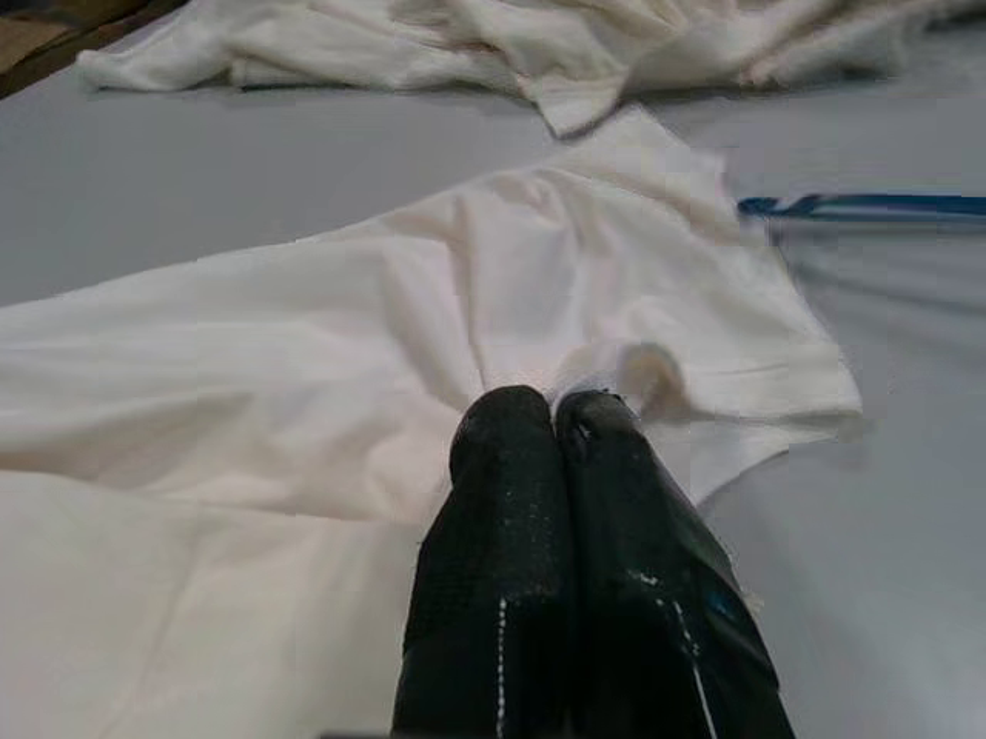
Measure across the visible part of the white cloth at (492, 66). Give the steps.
Actual span ≈ 52.5 cm
Endpoints: (80, 66), (897, 66)
Apparent span = 897 − 80 = 817 px
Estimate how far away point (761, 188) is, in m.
0.27
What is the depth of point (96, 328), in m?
0.21
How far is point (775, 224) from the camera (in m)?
0.25
